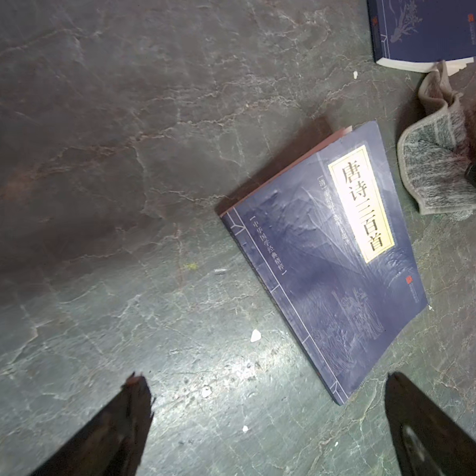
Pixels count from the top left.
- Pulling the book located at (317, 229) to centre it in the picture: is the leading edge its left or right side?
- left
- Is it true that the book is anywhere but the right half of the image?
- no
